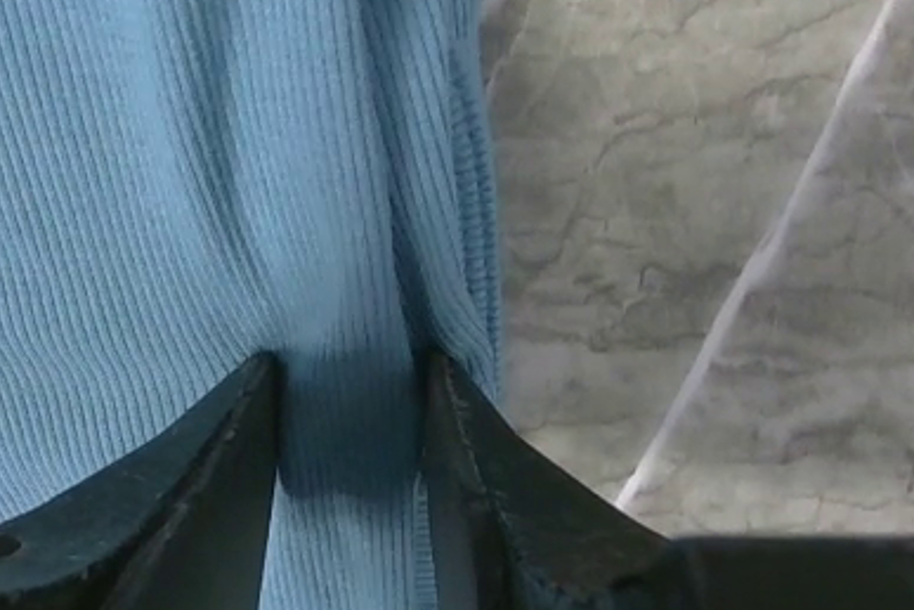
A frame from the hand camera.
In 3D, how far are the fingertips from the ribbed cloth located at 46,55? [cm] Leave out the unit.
6.7
